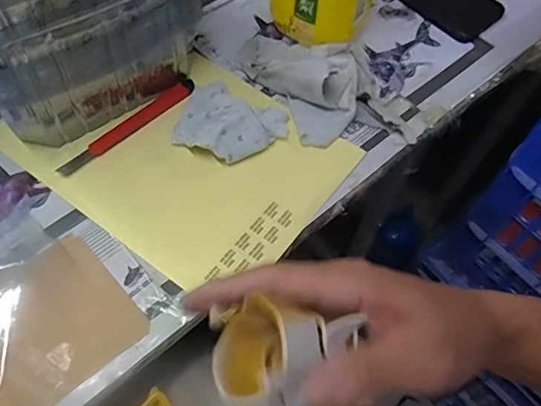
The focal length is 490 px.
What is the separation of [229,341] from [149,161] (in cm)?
26.5

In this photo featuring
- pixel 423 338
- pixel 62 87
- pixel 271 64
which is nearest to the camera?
pixel 423 338

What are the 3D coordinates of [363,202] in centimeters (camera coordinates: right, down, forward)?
(17.7, 0.7, 93.8)

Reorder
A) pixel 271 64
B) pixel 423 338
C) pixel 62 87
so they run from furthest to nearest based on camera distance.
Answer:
pixel 271 64 → pixel 62 87 → pixel 423 338

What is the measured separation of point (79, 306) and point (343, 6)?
364mm

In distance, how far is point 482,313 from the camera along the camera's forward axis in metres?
0.255

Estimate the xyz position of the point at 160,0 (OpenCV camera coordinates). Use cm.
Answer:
(-8.9, -15.8, 41.3)

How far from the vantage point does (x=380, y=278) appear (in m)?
0.247

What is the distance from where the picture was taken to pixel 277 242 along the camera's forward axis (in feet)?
1.347

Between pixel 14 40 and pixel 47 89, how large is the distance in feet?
0.171

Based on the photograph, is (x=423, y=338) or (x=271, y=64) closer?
(x=423, y=338)

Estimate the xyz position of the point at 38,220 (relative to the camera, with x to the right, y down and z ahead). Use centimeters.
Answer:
(-19.6, 1.8, 40.9)

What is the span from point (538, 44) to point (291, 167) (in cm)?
33.4

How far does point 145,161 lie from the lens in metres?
0.448

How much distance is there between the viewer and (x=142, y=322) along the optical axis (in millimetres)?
366

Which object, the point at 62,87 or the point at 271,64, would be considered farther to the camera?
the point at 271,64

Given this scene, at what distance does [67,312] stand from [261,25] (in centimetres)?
36.7

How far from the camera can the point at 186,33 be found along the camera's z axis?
46.7cm

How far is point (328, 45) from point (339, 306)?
1.140ft

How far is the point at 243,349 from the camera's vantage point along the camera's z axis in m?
0.219

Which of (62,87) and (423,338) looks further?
(62,87)

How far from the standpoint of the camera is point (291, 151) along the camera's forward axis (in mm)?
462

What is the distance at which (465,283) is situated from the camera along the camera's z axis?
75.1 cm
